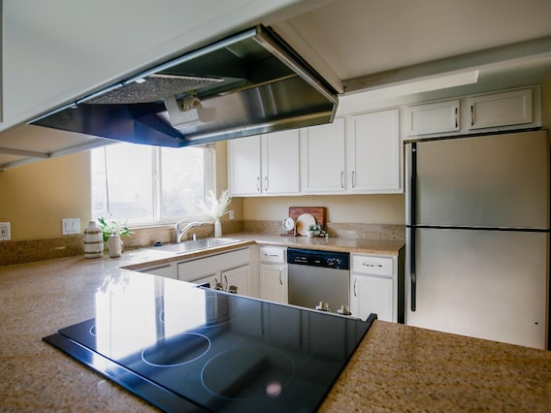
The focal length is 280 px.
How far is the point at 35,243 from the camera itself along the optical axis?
5.89 feet

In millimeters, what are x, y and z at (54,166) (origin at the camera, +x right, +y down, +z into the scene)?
(-1508, -275, 1912)

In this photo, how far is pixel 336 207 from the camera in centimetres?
303

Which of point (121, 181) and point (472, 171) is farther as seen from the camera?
point (121, 181)

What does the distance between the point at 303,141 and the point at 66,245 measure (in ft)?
7.14

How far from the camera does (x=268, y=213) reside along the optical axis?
11.4 ft

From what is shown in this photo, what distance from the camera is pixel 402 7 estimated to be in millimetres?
474

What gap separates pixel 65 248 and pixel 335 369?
2.07 metres

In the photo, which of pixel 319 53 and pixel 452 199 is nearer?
pixel 319 53

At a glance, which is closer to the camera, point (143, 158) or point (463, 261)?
point (463, 261)

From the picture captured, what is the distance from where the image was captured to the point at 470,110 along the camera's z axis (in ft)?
6.83

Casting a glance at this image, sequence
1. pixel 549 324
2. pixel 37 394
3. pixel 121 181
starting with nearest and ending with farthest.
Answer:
pixel 37 394 < pixel 549 324 < pixel 121 181

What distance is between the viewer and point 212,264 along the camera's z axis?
7.42 feet

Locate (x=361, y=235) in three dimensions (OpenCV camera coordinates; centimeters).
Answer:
(90, 30, 286)

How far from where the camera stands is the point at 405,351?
660 mm

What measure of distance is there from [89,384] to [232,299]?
0.59m

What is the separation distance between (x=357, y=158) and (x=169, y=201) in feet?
6.21

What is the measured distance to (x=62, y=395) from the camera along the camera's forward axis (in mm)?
534

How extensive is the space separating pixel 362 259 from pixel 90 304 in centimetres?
185

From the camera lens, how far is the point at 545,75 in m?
1.79

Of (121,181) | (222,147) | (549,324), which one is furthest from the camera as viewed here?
(222,147)

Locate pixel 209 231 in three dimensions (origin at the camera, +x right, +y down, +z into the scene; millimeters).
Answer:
(-738, 276, 3090)

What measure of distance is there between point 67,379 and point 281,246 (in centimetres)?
210
